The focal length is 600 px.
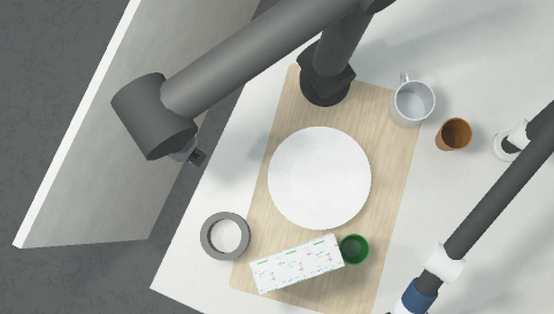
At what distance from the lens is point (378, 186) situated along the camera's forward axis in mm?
1360

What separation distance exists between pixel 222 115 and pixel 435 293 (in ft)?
4.303

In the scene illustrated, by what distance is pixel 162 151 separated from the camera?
90.9 cm

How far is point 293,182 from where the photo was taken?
136.8 cm

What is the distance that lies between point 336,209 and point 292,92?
0.946 ft

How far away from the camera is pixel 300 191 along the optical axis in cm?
136.4

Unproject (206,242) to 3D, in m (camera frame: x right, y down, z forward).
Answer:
(-0.155, 0.187, 1.319)

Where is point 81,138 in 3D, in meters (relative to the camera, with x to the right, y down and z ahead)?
(-0.415, -0.038, 1.309)

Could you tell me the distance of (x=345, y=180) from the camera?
53.62 inches

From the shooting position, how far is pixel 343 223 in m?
1.330

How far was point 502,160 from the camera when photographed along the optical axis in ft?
4.372

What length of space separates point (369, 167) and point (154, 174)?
2.773 feet

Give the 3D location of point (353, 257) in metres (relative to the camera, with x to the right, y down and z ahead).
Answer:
(0.173, 0.227, 1.340)

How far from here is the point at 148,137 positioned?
2.851 feet

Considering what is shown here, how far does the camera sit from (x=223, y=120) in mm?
2239
